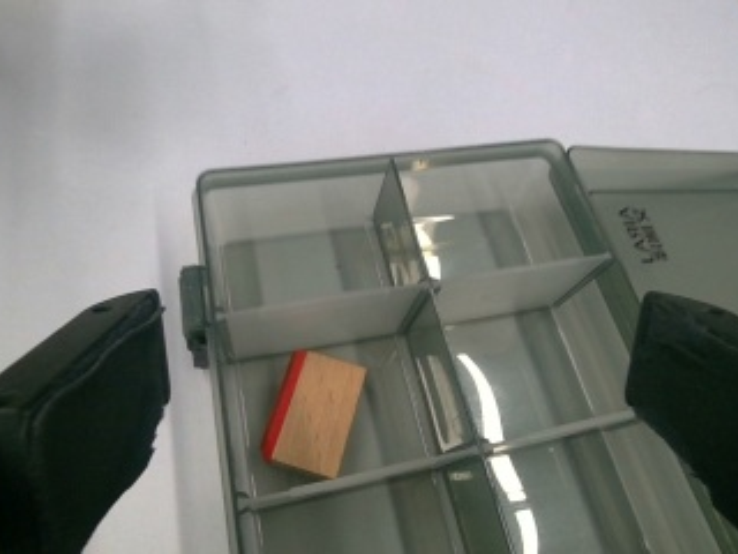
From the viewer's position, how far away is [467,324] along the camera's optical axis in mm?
193

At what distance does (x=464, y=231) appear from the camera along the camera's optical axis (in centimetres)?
21.0

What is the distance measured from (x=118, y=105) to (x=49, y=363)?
7.25 inches

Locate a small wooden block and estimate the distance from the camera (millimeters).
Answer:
(319,414), 153 millimeters

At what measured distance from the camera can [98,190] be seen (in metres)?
0.19

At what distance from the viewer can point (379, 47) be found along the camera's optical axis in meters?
0.25

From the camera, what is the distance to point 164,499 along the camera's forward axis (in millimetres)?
151

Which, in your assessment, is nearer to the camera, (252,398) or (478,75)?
(252,398)

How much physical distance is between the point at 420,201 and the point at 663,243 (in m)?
0.10

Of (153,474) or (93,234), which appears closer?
(153,474)

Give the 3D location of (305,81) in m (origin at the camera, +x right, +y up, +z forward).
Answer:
(-0.030, 0.092, 0.236)

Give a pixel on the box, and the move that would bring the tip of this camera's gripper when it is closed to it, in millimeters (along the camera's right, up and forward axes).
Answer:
[211,231], offset (-53, 20, 37)

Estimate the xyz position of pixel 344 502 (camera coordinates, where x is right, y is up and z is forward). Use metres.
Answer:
(-0.008, -0.071, 0.158)

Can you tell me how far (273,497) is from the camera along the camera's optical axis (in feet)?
0.46

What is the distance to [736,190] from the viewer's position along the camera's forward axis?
0.24 metres

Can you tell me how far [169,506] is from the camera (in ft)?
0.49

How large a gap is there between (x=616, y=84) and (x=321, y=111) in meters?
0.16

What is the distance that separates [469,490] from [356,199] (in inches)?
4.08
